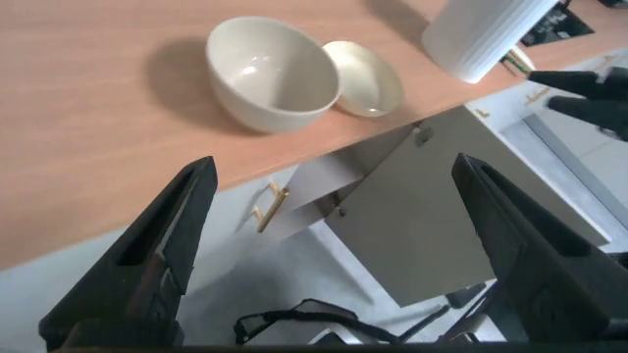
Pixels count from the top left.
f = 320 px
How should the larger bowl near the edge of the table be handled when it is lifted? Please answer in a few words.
Grip the rim gently and lift upright.
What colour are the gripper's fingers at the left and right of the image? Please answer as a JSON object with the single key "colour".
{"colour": "black"}
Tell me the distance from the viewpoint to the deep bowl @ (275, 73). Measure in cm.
The depth is 40 cm.
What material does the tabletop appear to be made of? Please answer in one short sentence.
The tabletop appears to be made of wood or a wood-effect laminate.
